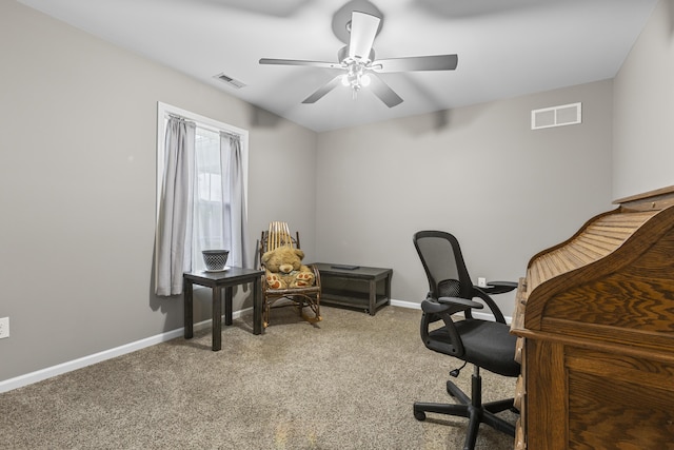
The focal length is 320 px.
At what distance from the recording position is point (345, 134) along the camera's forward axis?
4.59 metres

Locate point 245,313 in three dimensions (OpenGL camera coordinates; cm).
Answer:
(-106, -103, -371)

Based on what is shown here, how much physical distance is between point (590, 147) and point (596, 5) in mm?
1525

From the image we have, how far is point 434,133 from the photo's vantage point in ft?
12.9

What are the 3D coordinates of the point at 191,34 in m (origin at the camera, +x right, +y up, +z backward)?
(-1.10, 1.44, -2.41)

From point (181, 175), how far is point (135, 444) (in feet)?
7.00

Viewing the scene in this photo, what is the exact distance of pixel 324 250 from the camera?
15.7ft

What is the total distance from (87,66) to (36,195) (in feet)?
3.37

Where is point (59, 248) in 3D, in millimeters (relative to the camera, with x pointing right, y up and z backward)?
(-1962, -164, -2260)

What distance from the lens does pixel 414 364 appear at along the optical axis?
2473mm

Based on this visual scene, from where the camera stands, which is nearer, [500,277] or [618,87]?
[618,87]

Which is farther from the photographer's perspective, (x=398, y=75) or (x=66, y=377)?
(x=398, y=75)

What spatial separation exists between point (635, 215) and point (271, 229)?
11.1 ft

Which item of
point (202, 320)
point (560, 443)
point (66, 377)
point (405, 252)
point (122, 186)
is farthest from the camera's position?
point (405, 252)

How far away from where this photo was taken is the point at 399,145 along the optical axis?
13.6ft

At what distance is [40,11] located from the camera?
2.15m

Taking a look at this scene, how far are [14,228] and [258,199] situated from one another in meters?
2.18

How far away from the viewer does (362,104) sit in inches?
147

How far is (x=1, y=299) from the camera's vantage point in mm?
2012

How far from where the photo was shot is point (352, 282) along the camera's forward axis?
432cm

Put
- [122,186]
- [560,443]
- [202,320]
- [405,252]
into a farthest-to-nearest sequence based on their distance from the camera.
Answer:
[405,252] > [202,320] > [122,186] > [560,443]

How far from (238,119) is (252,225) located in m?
1.21

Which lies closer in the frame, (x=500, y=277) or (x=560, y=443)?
(x=560, y=443)
